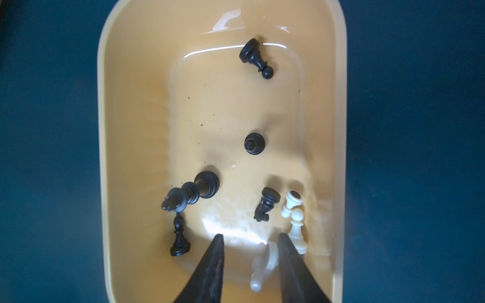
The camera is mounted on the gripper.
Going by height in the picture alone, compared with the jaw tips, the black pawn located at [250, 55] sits higher.
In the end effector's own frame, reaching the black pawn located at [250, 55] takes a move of 0.1 in to the right, 3.6 in up and 4.1 in forward.
